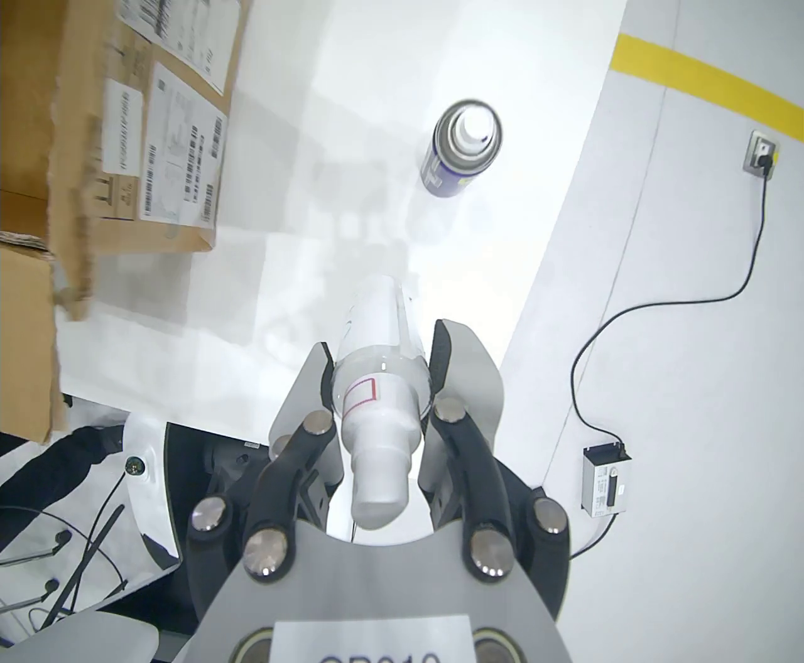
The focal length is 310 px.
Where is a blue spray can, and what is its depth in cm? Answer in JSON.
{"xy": [463, 150], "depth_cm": 18.9}
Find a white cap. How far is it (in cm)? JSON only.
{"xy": [377, 384], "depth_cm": 9.5}
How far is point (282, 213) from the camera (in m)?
0.30
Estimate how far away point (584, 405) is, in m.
0.98
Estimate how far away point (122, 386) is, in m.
0.35
